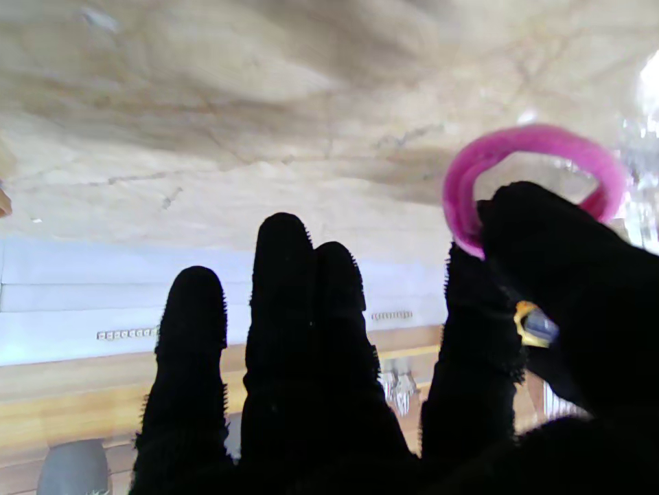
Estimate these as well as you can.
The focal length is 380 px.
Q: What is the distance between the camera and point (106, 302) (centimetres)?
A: 41.5 centimeters
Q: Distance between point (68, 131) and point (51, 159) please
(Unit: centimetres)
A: 3.8 centimeters
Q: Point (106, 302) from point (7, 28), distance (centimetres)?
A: 36.7 centimeters
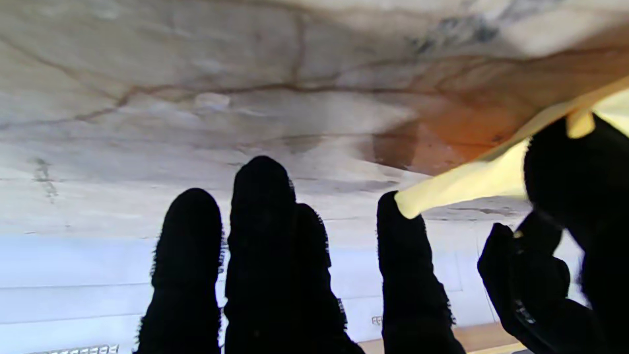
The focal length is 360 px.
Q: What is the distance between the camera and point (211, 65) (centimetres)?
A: 7.2 centimeters
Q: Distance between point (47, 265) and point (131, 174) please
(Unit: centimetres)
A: 24.3 centimeters
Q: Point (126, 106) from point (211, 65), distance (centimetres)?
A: 3.0 centimeters
